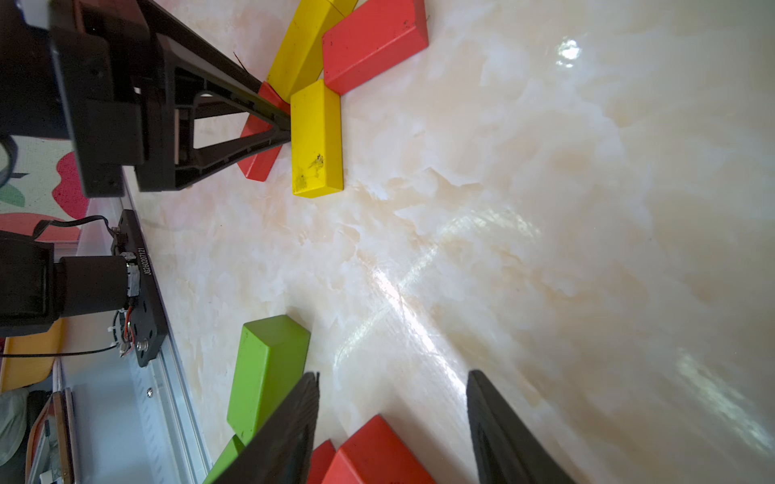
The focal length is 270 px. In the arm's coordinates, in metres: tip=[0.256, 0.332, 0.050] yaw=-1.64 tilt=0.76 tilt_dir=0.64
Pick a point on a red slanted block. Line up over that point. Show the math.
Red slanted block: at (372, 459)
Where the gripper would land: (435, 355)
Gap right in the picture ≈ -0.022 m
Gap up in the picture ≈ -0.042 m
Picture right, in the arm's axes = (cos(yaw), sin(yaw)) = (cos(-1.64), sin(-1.64)) = (-0.069, -0.998)
Picture up, in the arm's axes = (-sin(yaw), cos(yaw)) = (0.998, -0.069)
Move = gap right × picture right + gap up × picture up = -0.022 × (-0.069, -0.998) + (-0.042) × (0.998, -0.069) = (-0.040, 0.025) m
New position = tip + move = (0.256, 0.332) + (-0.040, 0.025) = (0.216, 0.357) m
Distance to move = √((-0.040)² + 0.025²) = 0.047 m
Lined up before moving (within 0.02 m)? 0.047 ≥ 0.02, so no
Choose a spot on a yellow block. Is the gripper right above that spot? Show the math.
Yellow block: at (316, 113)
Where the gripper would land: (435, 355)
Gap right in the picture ≈ -0.067 m
Gap up in the picture ≈ 0.121 m
Picture right, in the arm's axes = (cos(yaw), sin(yaw)) = (cos(-1.64), sin(-1.64)) = (-0.069, -0.998)
Picture up, in the arm's axes = (-sin(yaw), cos(yaw)) = (0.998, -0.069)
Move = gap right × picture right + gap up × picture up = -0.067 × (-0.069, -0.998) + 0.121 × (0.998, -0.069) = (0.125, 0.059) m
New position = tip + move = (0.256, 0.332) + (0.125, 0.059) = (0.381, 0.391) m
Distance to move = √(0.125² + 0.059²) = 0.138 m
Lined up (within 0.02 m)? 0.138 ≥ 0.02, so no
